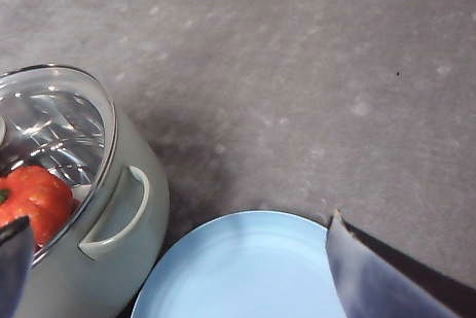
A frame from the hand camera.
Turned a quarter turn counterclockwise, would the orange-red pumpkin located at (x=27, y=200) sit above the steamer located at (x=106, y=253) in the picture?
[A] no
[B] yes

A

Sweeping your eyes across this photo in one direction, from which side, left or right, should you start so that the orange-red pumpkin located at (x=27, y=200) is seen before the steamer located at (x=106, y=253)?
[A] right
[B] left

B

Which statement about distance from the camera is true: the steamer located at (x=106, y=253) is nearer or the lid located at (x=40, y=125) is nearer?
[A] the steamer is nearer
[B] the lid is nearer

A

